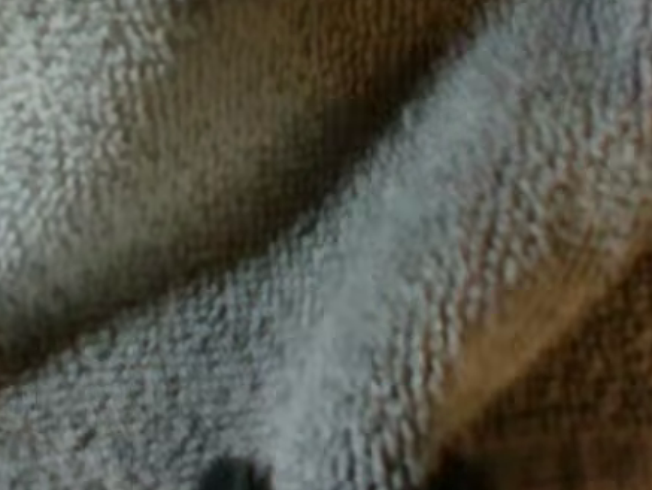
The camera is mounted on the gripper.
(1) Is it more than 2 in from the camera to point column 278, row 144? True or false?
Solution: True
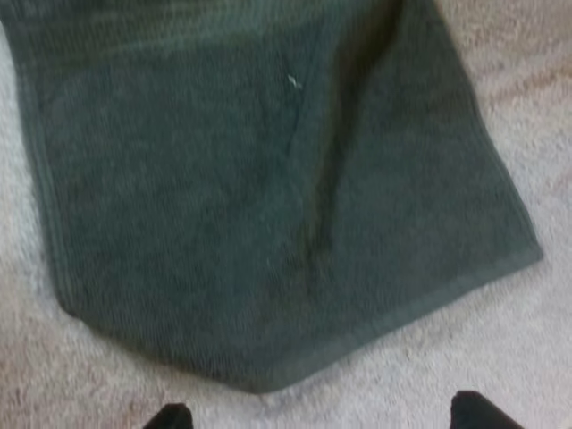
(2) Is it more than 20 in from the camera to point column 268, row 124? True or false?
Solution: False
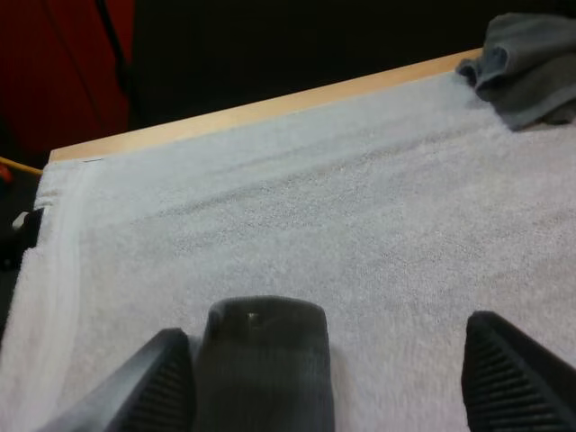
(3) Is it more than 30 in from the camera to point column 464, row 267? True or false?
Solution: False
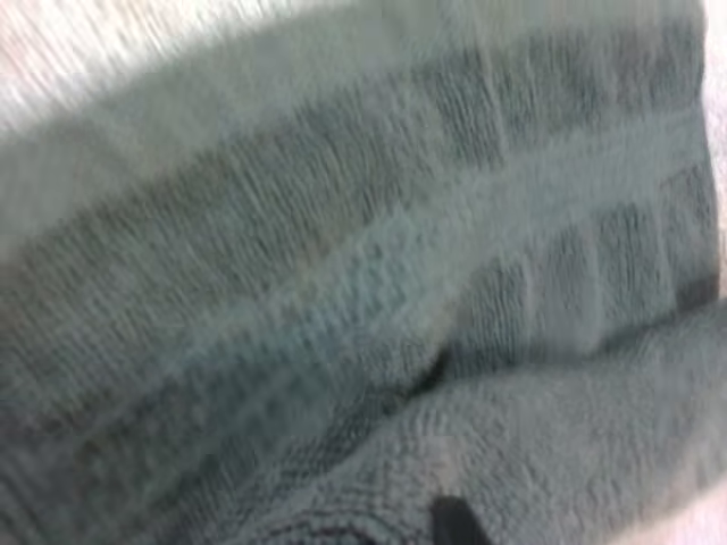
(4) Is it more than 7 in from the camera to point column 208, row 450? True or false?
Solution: False
